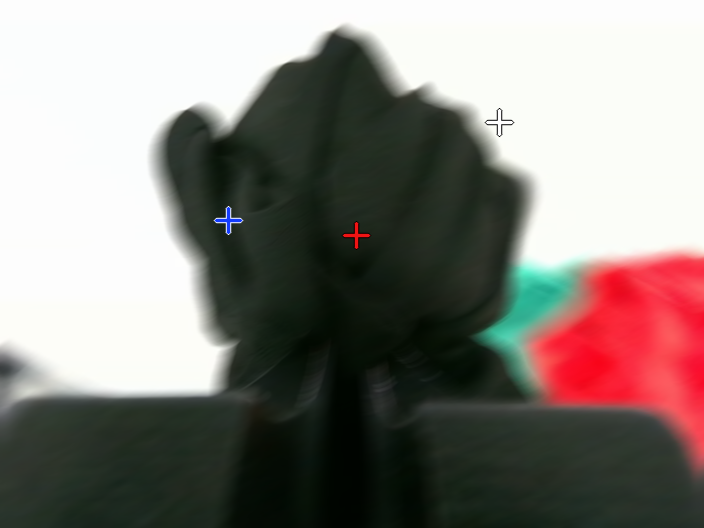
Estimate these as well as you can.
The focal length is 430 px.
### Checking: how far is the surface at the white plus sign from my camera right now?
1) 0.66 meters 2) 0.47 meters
2

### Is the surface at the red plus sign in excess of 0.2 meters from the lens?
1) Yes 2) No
2

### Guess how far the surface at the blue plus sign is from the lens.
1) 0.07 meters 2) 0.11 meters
2

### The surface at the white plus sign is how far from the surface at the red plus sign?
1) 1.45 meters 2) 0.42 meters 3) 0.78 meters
2

